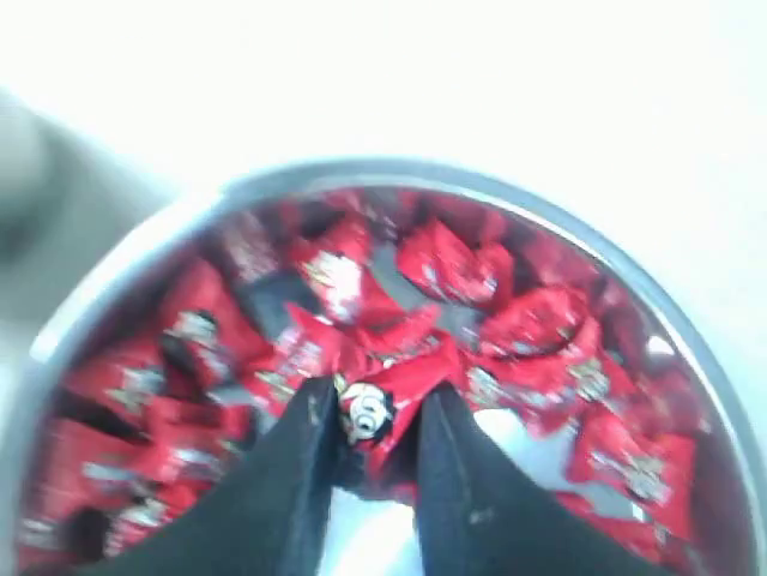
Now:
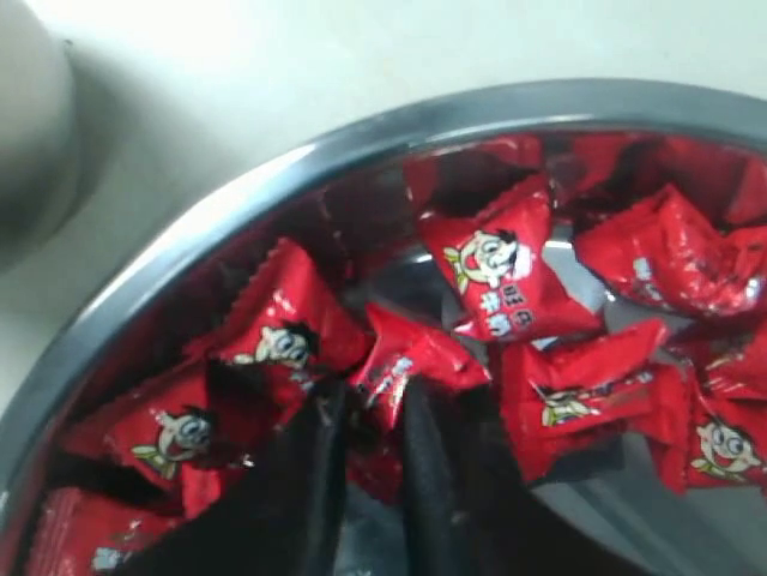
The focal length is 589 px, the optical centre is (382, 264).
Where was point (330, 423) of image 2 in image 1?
on the gripper
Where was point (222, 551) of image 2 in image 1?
on the gripper
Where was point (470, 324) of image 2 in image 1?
[324, 312]
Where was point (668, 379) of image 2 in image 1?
[448, 343]
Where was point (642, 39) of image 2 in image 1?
[440, 135]
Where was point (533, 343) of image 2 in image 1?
[365, 324]
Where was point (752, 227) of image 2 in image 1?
[491, 250]
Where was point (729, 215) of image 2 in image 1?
[479, 243]
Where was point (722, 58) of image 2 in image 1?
[488, 147]
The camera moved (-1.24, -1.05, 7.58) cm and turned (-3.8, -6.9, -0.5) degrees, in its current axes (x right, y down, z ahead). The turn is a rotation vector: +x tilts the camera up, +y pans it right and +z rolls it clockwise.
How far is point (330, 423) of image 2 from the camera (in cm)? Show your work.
Match in image 1: it moves with the camera, so can't triangulate
Depth ≈ 9.5 cm
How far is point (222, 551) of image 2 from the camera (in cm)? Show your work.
Match in image 1: it moves with the camera, so can't triangulate
Depth ≈ 6.2 cm
